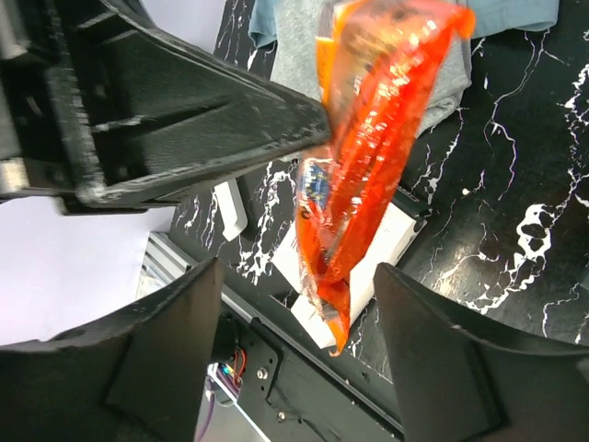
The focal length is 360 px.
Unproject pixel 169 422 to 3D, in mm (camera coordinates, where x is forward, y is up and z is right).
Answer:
(92, -51, -33)

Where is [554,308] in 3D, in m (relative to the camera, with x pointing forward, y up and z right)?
(0.267, -0.063, 0.192)

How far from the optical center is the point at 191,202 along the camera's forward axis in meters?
0.616

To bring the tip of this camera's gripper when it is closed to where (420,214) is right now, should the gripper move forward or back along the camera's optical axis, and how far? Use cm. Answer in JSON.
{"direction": "forward", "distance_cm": 16.7}

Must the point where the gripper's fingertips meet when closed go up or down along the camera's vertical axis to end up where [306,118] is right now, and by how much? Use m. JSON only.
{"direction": "up", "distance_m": 0.055}

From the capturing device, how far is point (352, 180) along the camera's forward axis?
4.64 inches

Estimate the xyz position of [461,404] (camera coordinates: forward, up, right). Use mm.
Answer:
(68, -34, 31)

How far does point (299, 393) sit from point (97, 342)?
39.9 cm

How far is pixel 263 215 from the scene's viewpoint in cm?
49.1

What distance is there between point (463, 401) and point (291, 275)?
33.9 cm

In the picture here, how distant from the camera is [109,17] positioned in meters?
0.118

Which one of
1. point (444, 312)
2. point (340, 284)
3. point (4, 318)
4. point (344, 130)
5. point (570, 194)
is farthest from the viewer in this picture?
point (4, 318)

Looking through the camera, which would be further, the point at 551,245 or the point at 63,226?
the point at 63,226

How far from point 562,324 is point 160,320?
293 mm

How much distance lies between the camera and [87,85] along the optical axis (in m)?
0.117

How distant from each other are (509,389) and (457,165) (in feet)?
0.990

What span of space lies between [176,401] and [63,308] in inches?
26.96

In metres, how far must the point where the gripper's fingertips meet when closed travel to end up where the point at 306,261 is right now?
0.007

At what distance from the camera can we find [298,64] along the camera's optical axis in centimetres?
43.4

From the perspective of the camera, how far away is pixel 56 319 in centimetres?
64.6

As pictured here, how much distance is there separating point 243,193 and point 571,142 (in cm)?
38.3

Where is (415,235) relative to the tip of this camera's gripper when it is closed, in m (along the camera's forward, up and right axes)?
(0.179, 0.010, 0.109)

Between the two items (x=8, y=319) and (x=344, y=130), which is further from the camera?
(x=8, y=319)

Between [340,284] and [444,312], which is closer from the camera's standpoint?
[444,312]

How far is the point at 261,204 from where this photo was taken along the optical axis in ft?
1.625

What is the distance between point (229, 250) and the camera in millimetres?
537

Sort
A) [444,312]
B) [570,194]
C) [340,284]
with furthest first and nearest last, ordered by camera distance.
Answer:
[570,194]
[340,284]
[444,312]
